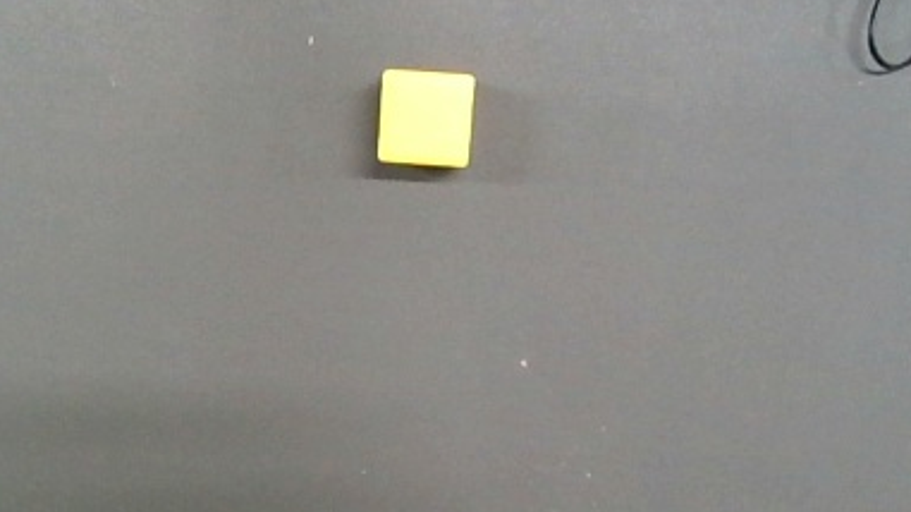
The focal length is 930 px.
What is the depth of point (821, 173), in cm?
55.6
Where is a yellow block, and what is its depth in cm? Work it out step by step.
Position in the image: (424, 106)
Edge pixels: (382, 115), (472, 122)
Span in pixels = sqrt((472 - 382)^2 + (122 - 115)^2) = 90 px
Actual span ≈ 5.0 cm
Depth = focal length * actual span / span in pixels = 930 * 5.0 / 90 = 51.7 cm
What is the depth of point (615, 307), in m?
0.57
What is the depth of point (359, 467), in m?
0.60
